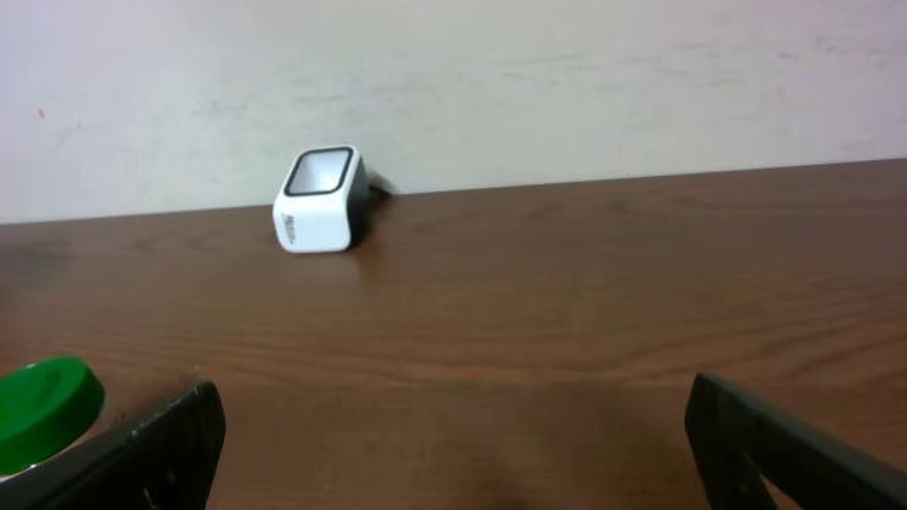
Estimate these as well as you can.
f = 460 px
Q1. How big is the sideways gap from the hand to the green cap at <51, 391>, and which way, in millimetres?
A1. left: 224

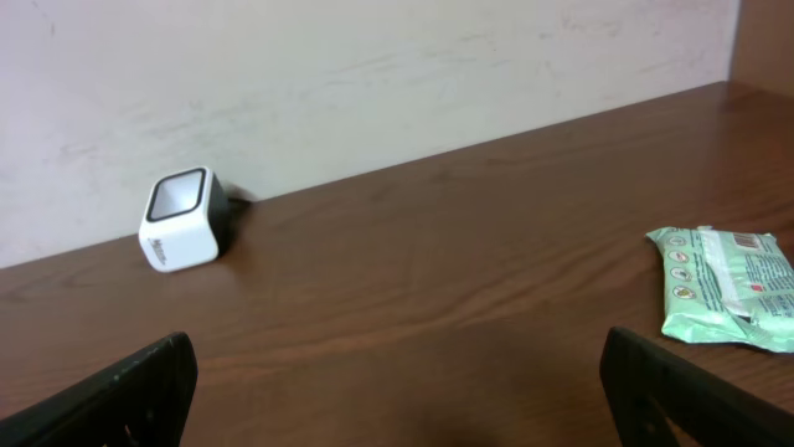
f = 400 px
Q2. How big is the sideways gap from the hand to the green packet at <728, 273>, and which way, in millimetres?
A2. right: 229

